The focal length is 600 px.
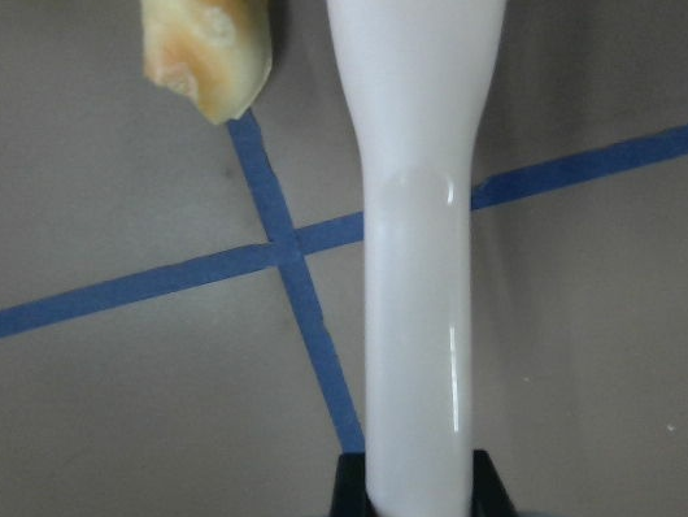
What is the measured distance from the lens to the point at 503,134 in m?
0.19

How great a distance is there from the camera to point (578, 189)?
0.20 meters

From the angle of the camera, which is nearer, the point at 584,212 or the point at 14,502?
the point at 584,212

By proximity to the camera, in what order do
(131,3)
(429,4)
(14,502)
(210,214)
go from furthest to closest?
(14,502) → (210,214) → (131,3) → (429,4)

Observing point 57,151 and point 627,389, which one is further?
point 627,389

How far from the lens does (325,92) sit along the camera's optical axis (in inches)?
7.36

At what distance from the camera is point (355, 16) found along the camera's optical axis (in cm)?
12.7

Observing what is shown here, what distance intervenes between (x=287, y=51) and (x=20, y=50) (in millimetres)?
80

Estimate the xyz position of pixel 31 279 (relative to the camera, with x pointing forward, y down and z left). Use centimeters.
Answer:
(21.1, 0.7, 10.7)

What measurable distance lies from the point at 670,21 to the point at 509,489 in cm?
18.0

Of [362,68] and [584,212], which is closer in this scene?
[362,68]

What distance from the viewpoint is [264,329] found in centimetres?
21.6

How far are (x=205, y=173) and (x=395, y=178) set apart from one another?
3.51 inches

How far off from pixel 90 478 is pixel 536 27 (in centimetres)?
23.2

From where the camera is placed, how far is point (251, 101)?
0.17 meters

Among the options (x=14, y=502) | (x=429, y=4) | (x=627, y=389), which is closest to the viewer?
(x=429, y=4)

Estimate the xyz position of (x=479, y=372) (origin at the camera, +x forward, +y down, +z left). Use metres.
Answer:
(0.222, 0.042, -0.050)

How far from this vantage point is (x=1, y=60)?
0.18 m

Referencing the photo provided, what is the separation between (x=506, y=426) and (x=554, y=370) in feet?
0.10

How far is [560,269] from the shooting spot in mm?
206

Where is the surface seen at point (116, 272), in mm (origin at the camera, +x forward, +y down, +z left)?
(209, 5, 78)

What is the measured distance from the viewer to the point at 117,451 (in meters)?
0.24

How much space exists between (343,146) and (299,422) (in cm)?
10.7
